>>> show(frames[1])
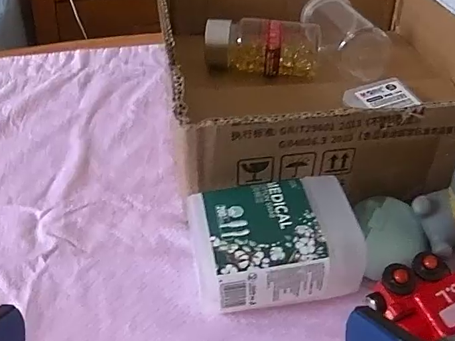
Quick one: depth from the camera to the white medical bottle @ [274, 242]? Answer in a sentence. The estimated depth of the white medical bottle @ [274, 242] from the camera is 9.2 in.
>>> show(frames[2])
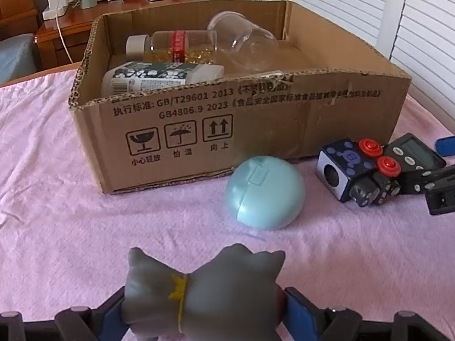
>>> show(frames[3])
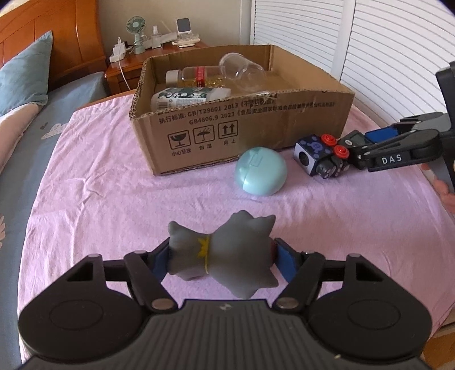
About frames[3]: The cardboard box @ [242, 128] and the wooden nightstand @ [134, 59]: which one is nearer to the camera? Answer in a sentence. Of the cardboard box @ [242, 128] and the wooden nightstand @ [134, 59], the shallower in depth is the cardboard box.
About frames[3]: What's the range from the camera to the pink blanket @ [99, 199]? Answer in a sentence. The distance from the camera to the pink blanket @ [99, 199] is 8.1 in.
